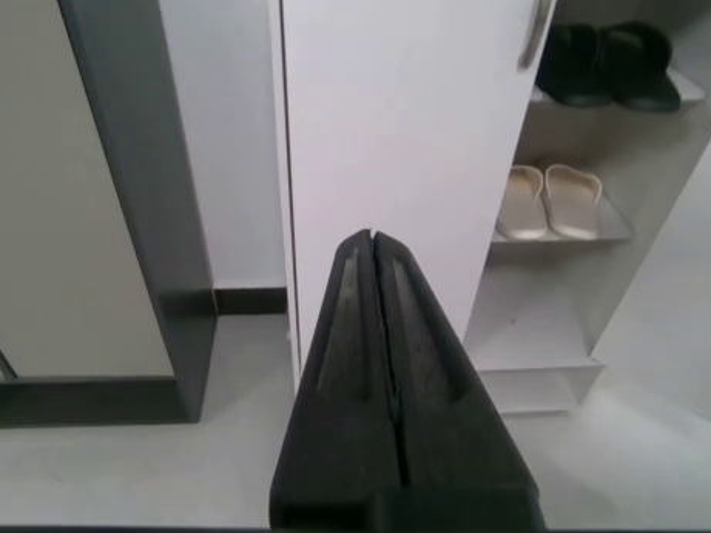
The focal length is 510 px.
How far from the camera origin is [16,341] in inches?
25.93

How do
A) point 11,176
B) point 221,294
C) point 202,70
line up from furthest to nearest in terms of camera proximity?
point 221,294 > point 202,70 > point 11,176

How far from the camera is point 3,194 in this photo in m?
0.52

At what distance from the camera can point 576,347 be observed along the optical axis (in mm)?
803

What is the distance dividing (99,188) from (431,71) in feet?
1.17

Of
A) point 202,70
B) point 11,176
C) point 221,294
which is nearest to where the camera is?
point 11,176

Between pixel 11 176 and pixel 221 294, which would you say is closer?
pixel 11 176

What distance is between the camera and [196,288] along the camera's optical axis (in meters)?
0.83

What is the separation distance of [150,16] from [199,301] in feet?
1.45

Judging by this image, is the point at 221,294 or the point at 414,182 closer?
the point at 414,182

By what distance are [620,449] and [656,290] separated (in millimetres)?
318

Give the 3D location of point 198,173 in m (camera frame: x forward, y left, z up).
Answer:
(0.798, 0.253, 0.150)

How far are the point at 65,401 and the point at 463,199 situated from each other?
701 millimetres

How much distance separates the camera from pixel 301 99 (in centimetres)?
46.9

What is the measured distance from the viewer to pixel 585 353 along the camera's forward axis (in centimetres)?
79.3

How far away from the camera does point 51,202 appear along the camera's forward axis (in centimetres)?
52.6

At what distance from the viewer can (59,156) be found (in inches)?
19.41

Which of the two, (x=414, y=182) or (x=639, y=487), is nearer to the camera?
(x=414, y=182)

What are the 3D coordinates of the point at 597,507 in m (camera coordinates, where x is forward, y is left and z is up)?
(0.774, -0.365, -0.366)

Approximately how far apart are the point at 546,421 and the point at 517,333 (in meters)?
0.17

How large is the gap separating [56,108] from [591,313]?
762mm

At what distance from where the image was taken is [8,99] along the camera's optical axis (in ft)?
1.49

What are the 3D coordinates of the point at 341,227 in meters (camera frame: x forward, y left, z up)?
(0.567, 0.017, 0.044)
